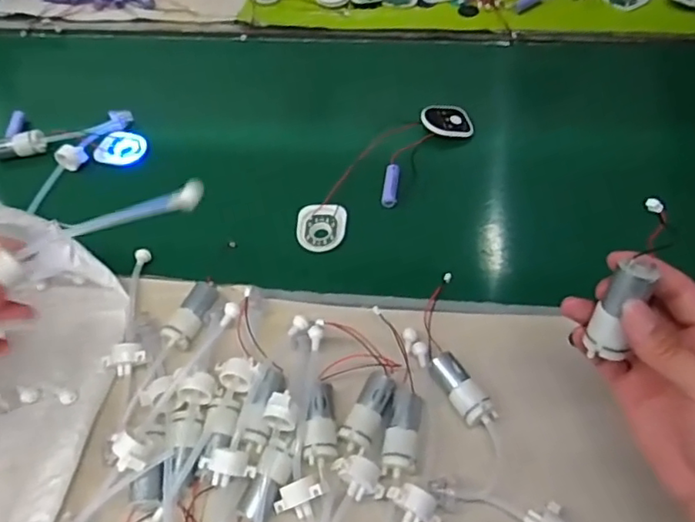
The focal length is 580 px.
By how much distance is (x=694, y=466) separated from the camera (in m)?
0.326

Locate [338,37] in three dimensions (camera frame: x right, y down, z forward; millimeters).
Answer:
(-13, -309, 797)

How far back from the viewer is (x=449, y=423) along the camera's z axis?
0.464 metres

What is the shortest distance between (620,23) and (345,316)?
1.845 feet

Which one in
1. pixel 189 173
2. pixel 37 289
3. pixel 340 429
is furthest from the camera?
pixel 189 173

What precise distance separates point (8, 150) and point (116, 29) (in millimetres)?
276

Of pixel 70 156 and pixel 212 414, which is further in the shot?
pixel 70 156

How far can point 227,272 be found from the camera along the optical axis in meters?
0.684

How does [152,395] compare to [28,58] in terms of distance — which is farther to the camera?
[28,58]

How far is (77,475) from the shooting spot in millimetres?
466

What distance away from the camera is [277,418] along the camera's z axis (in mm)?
454

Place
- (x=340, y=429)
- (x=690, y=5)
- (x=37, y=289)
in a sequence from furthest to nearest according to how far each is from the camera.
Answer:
(x=690, y=5)
(x=37, y=289)
(x=340, y=429)

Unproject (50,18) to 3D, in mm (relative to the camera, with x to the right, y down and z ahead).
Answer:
(-443, -363, 871)

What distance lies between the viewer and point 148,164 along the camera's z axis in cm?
68.8

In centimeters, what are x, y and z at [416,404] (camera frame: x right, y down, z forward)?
(5.5, 11.4, 46.5)

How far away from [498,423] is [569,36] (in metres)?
0.546

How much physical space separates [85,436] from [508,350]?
0.348 metres

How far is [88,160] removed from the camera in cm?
68.2

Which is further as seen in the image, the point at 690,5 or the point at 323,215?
the point at 690,5

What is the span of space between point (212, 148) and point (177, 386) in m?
0.314

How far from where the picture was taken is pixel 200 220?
67.8 centimetres

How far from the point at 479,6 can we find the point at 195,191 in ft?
1.834

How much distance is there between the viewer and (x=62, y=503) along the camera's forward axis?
0.450m
